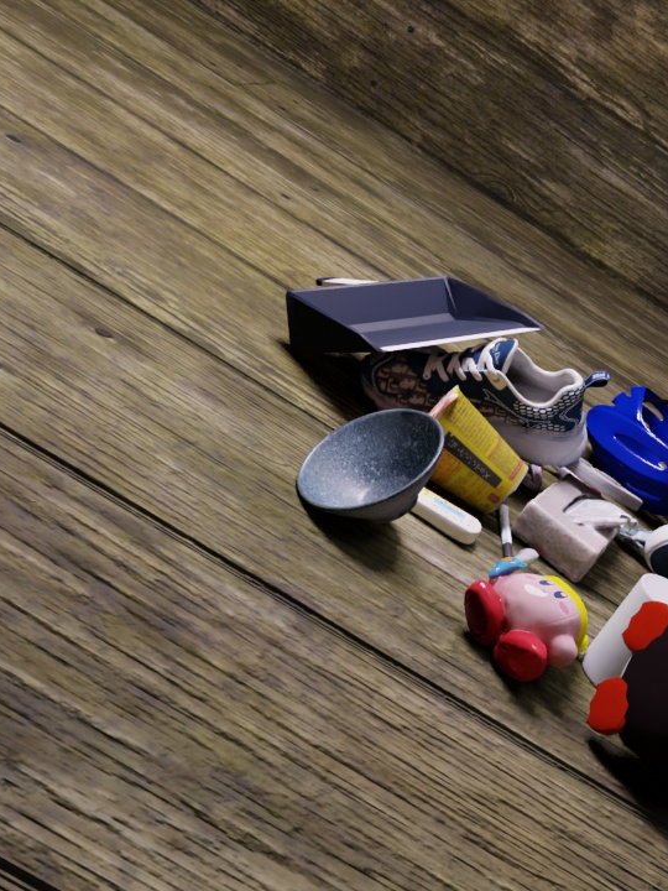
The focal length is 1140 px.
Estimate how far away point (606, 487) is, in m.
1.339
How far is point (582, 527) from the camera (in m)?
1.204
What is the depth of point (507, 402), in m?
1.198
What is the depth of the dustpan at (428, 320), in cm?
130.3
